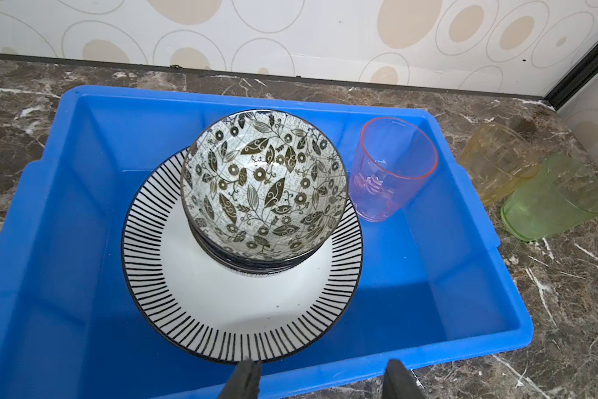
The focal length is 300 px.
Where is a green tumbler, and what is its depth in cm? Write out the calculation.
Location: (563, 197)
Edge pixels: (538, 171), (565, 230)
Apparent span = sqrt((565 - 538)^2 + (230 - 171)^2) = 65 px
Real span ≈ 7.5 cm
Depth = focal length * real span / apparent span = 300 * 7.5 / 65 = 34.6 cm
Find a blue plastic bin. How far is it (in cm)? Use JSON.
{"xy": [73, 372], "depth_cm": 22.2}
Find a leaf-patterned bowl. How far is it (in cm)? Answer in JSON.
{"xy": [265, 195], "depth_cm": 26.1}
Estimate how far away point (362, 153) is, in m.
0.29
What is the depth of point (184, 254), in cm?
26.2
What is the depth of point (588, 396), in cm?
32.7
